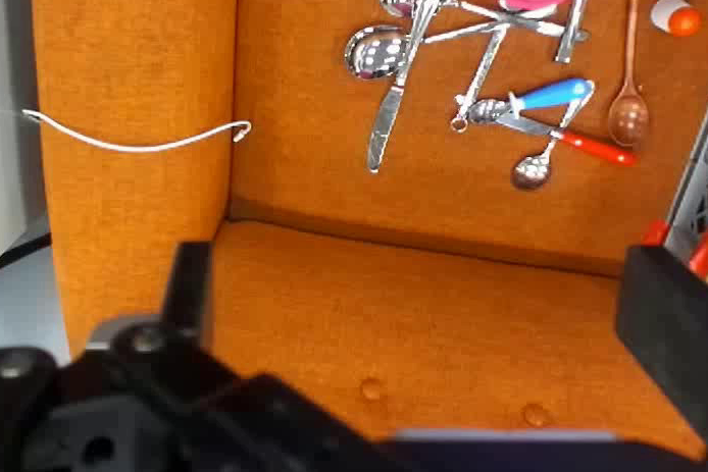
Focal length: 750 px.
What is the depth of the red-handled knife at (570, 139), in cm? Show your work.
Real size ≈ 16.6 cm
Edge pixels: (499, 116), (635, 161)
Size in the image = sqrt((635 - 499)^2 + (161 - 116)^2) = 143 px
Distance = focal length * real size / size in the image = 750 * 16.6 / 143 = 87.1 cm
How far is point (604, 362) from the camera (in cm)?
82.1
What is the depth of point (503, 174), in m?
0.923
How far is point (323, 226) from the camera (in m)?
0.993
